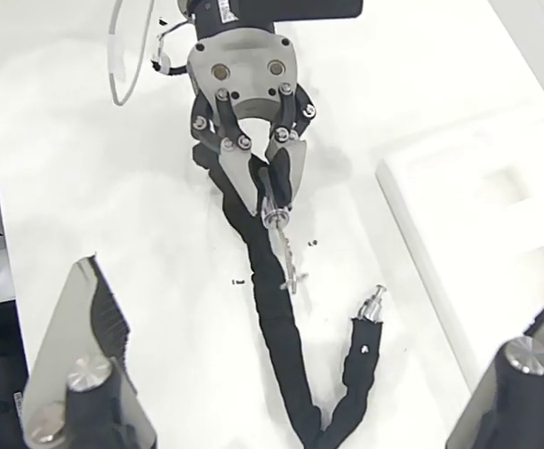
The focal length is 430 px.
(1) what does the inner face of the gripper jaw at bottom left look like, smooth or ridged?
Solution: It's dark and ridged along its edge.
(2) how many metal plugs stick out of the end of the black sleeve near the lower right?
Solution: just one
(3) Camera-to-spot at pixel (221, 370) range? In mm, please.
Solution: The camera is 391 mm from the spot at pixel (221, 370).
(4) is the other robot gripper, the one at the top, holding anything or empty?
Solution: It's holding a key between its fingers.
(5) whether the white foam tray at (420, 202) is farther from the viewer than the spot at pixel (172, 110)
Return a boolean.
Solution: false
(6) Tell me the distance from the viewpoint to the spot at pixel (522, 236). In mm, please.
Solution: The camera is 371 mm from the spot at pixel (522, 236).
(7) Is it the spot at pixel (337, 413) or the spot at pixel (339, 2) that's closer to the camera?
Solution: Should be the spot at pixel (339, 2).
